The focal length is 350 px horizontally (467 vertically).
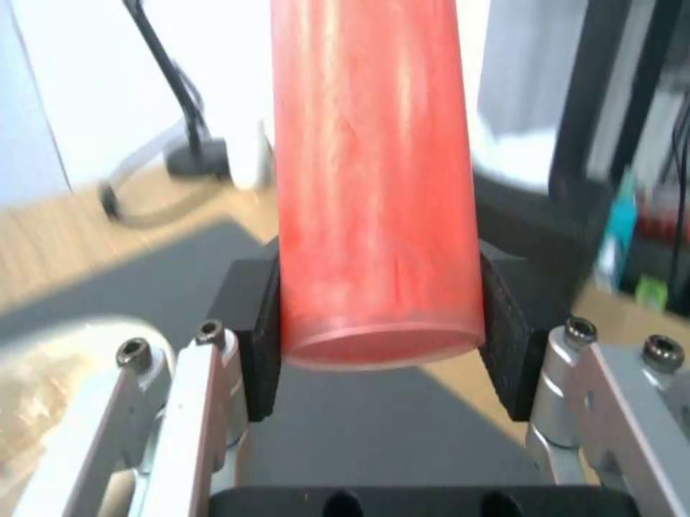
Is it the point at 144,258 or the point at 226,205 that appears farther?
the point at 226,205

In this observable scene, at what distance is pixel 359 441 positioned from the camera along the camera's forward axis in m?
0.215

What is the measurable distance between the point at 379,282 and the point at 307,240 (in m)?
0.022

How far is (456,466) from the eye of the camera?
0.205 meters

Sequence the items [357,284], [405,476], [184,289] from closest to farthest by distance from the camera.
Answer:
[357,284]
[405,476]
[184,289]

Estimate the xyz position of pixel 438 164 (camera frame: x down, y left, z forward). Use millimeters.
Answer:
(-19, -25, 95)

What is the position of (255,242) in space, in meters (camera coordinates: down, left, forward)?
(-0.011, 0.093, 0.351)

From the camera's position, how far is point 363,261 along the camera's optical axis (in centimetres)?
9.0

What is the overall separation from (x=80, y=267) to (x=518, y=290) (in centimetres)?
37.6

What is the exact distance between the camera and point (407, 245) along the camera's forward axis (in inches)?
3.55

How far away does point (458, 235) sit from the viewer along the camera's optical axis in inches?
3.82

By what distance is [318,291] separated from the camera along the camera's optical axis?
93mm

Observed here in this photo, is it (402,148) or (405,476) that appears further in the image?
(405,476)

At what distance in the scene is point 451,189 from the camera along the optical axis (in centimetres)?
9.7

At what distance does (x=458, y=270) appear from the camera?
95mm

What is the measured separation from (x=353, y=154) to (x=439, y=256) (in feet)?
0.100

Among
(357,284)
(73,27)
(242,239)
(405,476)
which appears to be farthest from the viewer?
(73,27)

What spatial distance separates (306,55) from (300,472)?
173 mm

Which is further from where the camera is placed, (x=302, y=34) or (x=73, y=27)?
(x=73, y=27)

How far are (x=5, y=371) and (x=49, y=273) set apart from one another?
0.152 metres

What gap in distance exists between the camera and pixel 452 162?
0.323 ft

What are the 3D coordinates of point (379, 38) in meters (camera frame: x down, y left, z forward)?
(-0.045, -0.009, 0.094)

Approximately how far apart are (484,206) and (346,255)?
299mm
